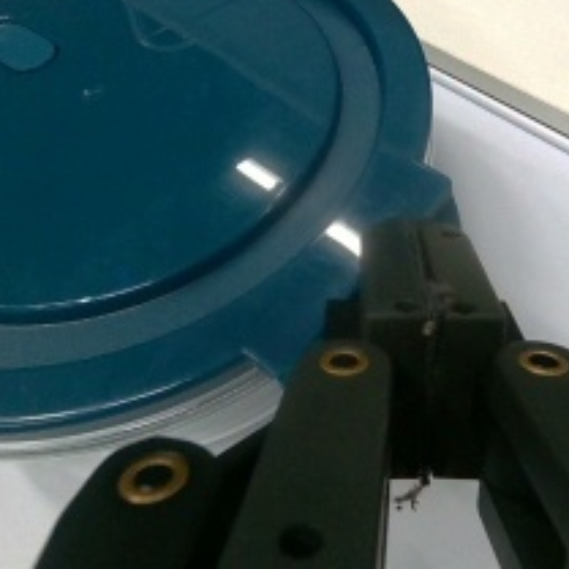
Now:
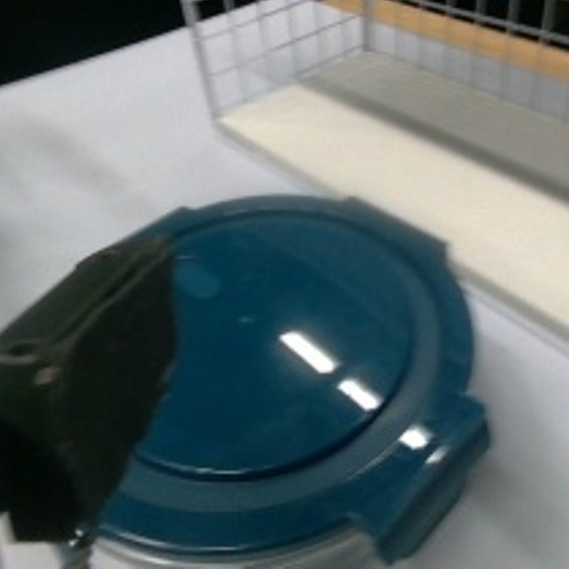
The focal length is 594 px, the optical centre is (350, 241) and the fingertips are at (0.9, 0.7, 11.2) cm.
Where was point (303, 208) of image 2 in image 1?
out of view
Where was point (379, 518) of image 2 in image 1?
[291, 353]
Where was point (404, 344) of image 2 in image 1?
[327, 107]
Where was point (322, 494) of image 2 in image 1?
[208, 321]
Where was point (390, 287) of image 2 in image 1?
[305, 34]
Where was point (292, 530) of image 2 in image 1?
[162, 379]
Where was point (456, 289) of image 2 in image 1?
[402, 29]
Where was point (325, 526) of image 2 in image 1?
[211, 370]
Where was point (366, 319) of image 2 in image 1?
[270, 79]
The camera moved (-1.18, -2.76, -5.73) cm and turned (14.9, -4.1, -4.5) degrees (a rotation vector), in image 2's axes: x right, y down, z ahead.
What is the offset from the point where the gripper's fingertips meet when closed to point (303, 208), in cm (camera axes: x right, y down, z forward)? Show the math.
Same point in image 1: out of view, so can't triangulate
Depth by eye ≈ 24.3 cm
Right of the camera = (x - centre x) × depth / focal length = (303 - 350) × 24.3 / 594 = -1.9 cm
Down from the camera = (y - centre y) × depth / focal length = (208 - 241) × 24.3 / 594 = -1.3 cm
Offset = (right, down, depth) - fingertips = (-1.9, -1.3, 24.3) - (0.9, 0.7, 11.2) = (-2.8, -2.0, 13.1) cm
Is that point where the fingertips would close? no
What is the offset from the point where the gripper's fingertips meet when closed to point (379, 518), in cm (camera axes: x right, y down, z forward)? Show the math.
Same point in image 1: (291, 353)
Lens distortion: small
Without the rotation = (291, 353) rotated by (-14.9, 4.1, 4.5) degrees = (315, 520)
Shift in x = 315 - 379 = -64 px
Pixels from centre = 315 - 350 = -35 px
Depth = (focal length × move right - pixels from centre × move ahead) / shift = (594 × (-1.18) - (-35) × (-5.73)) / (-64) = (-700.92 - 200.55) / (-64) = -901.47 / (-64) = 14.1 cm
Right of the camera = (x - centre x) × depth / focal length = (379 - 350) × 14.1 / 594 = 0.7 cm
Down from the camera = (y - centre y) × depth / focal length = (518 - 241) × 14.1 / 594 = 6.6 cm
Offset = (right, down, depth) - fingertips = (0.7, 6.6, 14.1) - (0.9, 0.7, 11.2) = (-0.2, 5.9, 2.9) cm
Is that point where the fingertips would close? no
